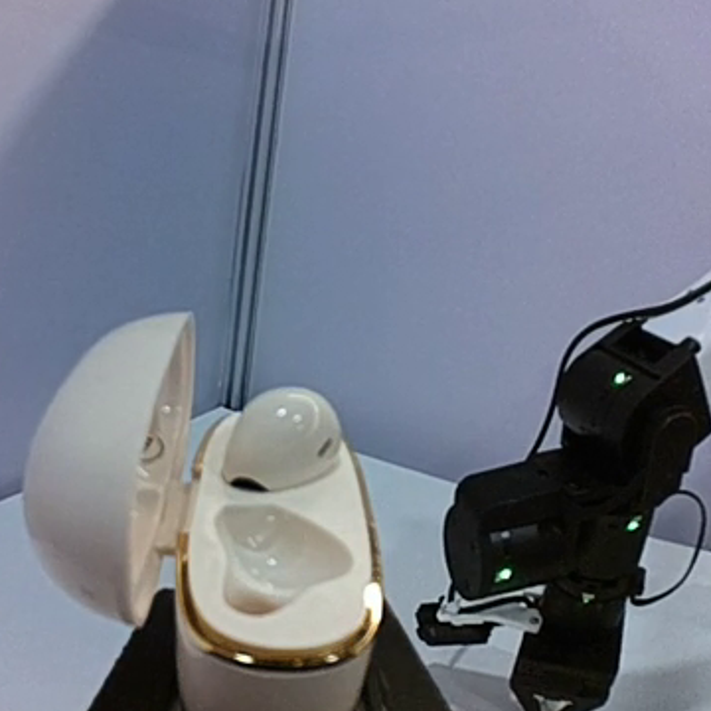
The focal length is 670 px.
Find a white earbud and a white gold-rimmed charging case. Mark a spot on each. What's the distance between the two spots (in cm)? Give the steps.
White earbud: at (285, 437), depth ~ 8.2 cm
White gold-rimmed charging case: at (281, 595), depth ~ 6.5 cm
Offset across the image ~ 1.3 cm
Depth offset = 8.2 - 6.5 = 1.7 cm
Total distance = sqrt(offset across the image**2 + depth offset**2) = sqrt(1.3**2 + 1.7**2) = 2.1 cm
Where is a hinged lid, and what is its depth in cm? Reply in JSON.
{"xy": [109, 441], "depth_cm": 7.0}
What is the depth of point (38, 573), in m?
0.516
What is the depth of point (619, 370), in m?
0.328
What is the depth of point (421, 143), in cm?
83.0
